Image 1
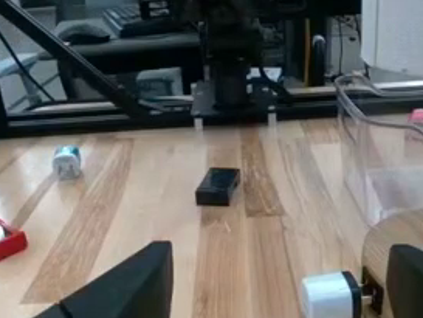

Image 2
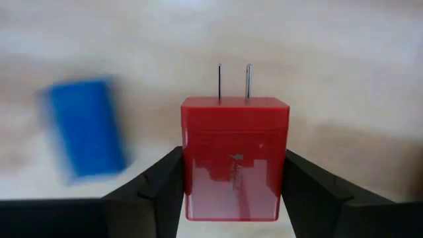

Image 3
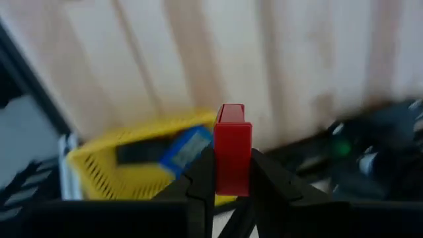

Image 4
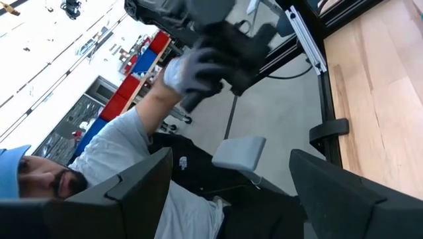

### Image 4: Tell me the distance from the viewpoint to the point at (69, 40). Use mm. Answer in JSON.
{"result_mm": 4116}

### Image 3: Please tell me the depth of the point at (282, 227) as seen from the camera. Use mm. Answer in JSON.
{"result_mm": 63}

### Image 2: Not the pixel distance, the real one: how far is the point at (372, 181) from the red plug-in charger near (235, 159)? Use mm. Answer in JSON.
{"result_mm": 134}

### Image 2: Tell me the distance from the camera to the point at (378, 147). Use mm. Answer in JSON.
{"result_mm": 153}

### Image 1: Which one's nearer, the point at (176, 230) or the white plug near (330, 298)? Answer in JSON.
{"result": "white plug near (330, 298)"}

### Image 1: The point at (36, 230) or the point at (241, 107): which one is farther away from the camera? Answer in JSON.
{"result": "point at (241, 107)"}

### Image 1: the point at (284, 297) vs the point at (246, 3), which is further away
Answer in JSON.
{"result": "point at (246, 3)"}

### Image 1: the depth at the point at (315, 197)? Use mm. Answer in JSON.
{"result_mm": 515}

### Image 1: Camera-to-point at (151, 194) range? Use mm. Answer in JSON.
{"result_mm": 548}

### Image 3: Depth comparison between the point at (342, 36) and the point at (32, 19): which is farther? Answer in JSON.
{"result": "point at (342, 36)"}

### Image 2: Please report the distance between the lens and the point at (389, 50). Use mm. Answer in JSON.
{"result_mm": 138}

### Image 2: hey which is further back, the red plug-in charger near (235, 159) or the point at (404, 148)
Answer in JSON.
{"result": "point at (404, 148)"}

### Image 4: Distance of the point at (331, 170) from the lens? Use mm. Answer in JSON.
{"result_mm": 79}

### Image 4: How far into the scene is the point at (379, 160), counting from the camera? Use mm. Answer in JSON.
{"result_mm": 260}

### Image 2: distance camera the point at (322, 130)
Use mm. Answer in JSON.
{"result_mm": 150}

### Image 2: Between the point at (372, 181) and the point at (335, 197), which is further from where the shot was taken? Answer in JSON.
{"result": "point at (372, 181)"}

